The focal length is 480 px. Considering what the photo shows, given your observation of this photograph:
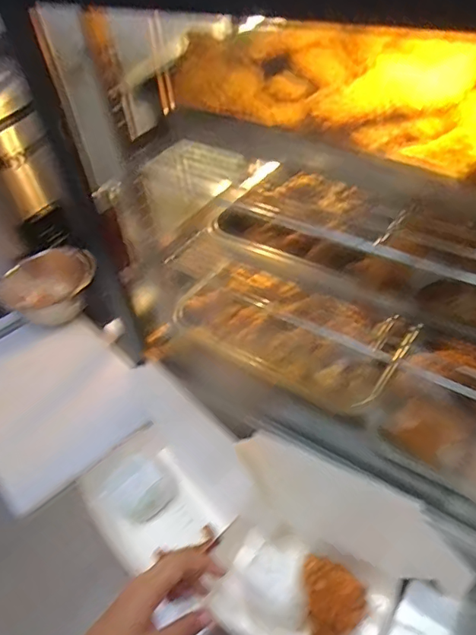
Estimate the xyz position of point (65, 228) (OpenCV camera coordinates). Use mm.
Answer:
(-355, -183, 989)

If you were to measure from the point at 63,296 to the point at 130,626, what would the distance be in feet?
2.032

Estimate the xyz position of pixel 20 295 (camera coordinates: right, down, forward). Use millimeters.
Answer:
(-392, -39, 860)

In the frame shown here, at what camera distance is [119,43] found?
429 millimetres

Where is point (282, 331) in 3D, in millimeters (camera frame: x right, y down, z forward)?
(55, 17, 598)

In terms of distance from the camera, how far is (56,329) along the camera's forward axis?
906 millimetres

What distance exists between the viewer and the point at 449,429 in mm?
485

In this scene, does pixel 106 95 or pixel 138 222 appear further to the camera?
pixel 138 222

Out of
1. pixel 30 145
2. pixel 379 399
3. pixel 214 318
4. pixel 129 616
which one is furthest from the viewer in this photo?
pixel 30 145

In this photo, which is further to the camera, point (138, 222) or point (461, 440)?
point (138, 222)

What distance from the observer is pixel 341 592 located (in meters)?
0.477

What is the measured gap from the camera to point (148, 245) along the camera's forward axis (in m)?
0.575

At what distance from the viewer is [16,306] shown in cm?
85.5

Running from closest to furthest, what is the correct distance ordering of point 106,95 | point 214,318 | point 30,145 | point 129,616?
point 129,616
point 106,95
point 214,318
point 30,145

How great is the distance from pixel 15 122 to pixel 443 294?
75.0 centimetres

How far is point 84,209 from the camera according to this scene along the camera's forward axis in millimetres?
978

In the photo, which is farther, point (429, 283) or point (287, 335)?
point (287, 335)

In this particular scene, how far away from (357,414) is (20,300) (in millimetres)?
636

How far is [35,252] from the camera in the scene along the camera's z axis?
3.228 ft

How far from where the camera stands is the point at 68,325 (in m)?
0.904

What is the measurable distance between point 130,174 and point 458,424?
0.424 meters

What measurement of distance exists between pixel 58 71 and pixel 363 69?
0.265 metres

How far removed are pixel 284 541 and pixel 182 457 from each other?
0.212m
